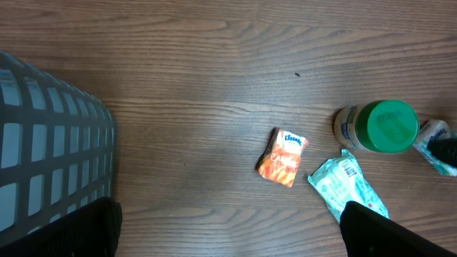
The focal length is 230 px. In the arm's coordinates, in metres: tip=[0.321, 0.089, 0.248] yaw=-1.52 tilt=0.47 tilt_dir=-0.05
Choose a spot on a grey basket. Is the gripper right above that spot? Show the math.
Grey basket: at (58, 125)
Going straight down, the gripper lands at: (220, 153)
Offset right in the picture: about -0.136 m
Offset up in the picture: about 0.037 m
Picture right, in the arm's axes = (cos(yaw), sin(yaw)) = (cos(-1.52), sin(-1.52)) = (0.051, -0.999)
Picture up, in the arm's axes = (-sin(yaw), cos(yaw)) = (0.999, 0.051)
Move = offset right * picture right + offset up * picture up = -0.136 * (0.051, -0.999) + 0.037 * (0.999, 0.051) = (0.030, 0.138) m
New position = tip + move = (0.321, 0.089) + (0.030, 0.138) = (0.351, 0.227) m
Distance to move = sqrt(0.030^2 + 0.138^2) = 0.141 m
Lined up (within 0.02 m)? 0.141 >= 0.02, so no
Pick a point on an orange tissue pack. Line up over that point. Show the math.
Orange tissue pack: at (280, 161)
Going straight down, the gripper lands at: (220, 153)
Offset right in the picture: about 0.085 m
Offset up in the picture: about -0.008 m
Picture right, in the arm's axes = (cos(yaw), sin(yaw)) = (cos(-1.52), sin(-1.52)) = (0.051, -0.999)
Picture up, in the arm's axes = (-sin(yaw), cos(yaw)) = (0.999, 0.051)
Move = offset right * picture right + offset up * picture up = 0.085 * (0.051, -0.999) + (-0.008) * (0.999, 0.051) = (-0.004, -0.085) m
New position = tip + move = (0.321, 0.089) + (-0.004, -0.085) = (0.317, 0.004) m
Distance to move = sqrt((-0.004)^2 + (-0.085)^2) = 0.085 m
Already lined up (within 0.02 m)? 0.085 >= 0.02, so no
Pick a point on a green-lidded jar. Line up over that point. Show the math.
Green-lidded jar: at (376, 126)
Going straight down, the gripper lands at: (220, 153)
Offset right in the picture: about 0.186 m
Offset up in the picture: about 0.042 m
Picture right, in the arm's axes = (cos(yaw), sin(yaw)) = (cos(-1.52), sin(-1.52)) = (0.051, -0.999)
Picture up, in the arm's axes = (-sin(yaw), cos(yaw)) = (0.999, 0.051)
Move = offset right * picture right + offset up * picture up = 0.186 * (0.051, -0.999) + 0.042 * (0.999, 0.051) = (0.051, -0.184) m
New position = tip + move = (0.321, 0.089) + (0.051, -0.184) = (0.372, -0.095) m
Distance to move = sqrt(0.051^2 + (-0.184)^2) = 0.191 m
Already lined up (within 0.02 m)? 0.191 >= 0.02, so no
